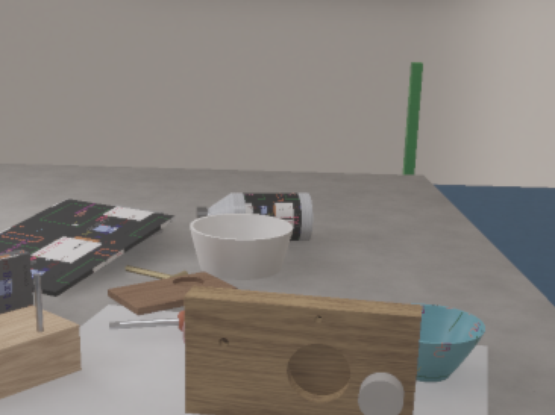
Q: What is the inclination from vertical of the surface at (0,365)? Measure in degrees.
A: 0
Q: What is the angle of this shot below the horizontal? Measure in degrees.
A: 14
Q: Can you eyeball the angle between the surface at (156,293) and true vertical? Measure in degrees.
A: 90
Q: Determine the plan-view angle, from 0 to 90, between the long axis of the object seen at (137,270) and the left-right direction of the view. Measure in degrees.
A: 31
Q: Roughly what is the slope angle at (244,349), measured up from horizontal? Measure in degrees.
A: 90
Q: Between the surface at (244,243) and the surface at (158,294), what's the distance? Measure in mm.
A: 119
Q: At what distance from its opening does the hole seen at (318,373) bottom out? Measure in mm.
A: 13
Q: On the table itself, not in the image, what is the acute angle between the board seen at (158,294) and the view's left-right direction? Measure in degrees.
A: 36
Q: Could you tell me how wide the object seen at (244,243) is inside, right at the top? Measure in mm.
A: 115
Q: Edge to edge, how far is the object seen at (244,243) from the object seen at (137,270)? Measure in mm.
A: 22
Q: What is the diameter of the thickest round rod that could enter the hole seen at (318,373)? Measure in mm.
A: 48
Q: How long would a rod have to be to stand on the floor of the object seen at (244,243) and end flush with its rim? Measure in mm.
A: 47
